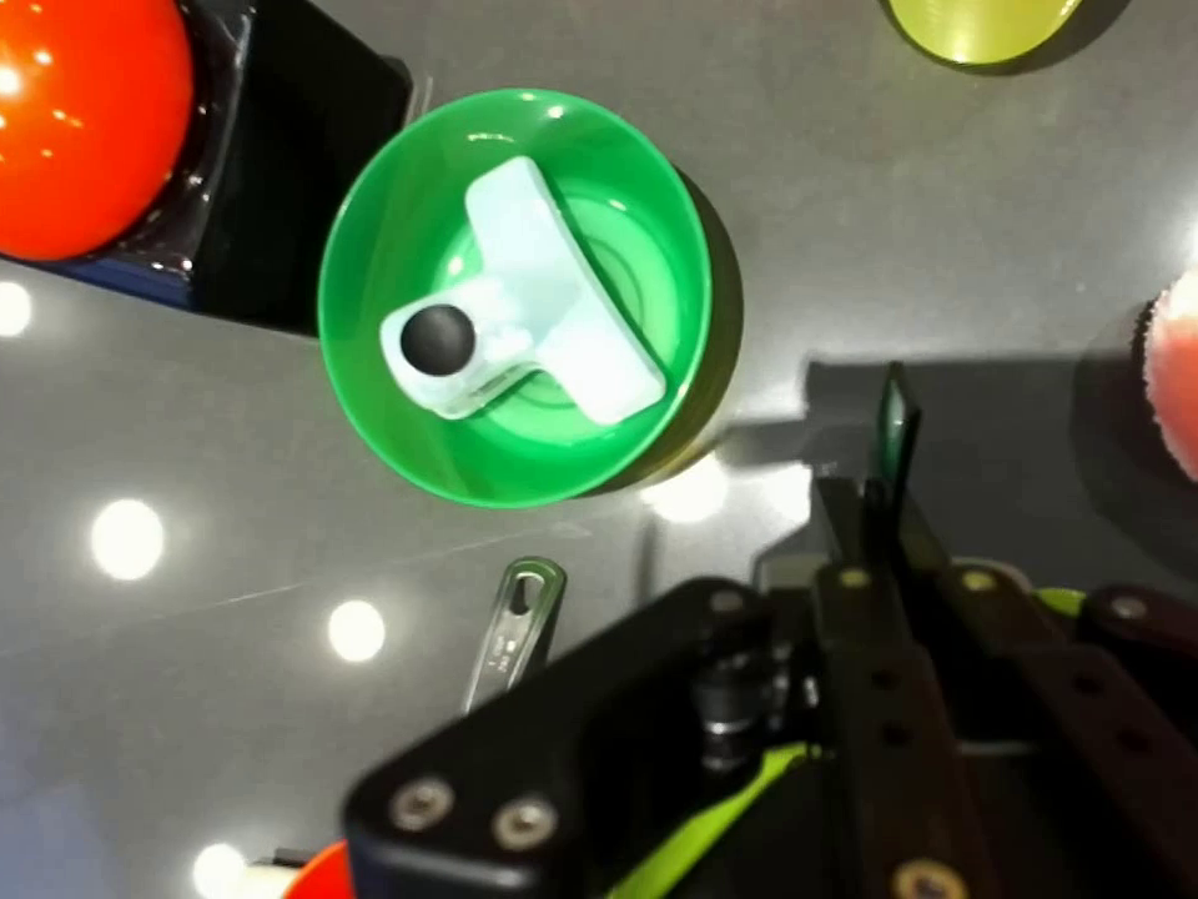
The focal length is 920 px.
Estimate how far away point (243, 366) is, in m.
0.34
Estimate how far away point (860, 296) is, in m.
0.29
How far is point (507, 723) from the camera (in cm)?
9.6
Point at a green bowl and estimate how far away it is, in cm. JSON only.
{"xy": [529, 468], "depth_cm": 29.6}
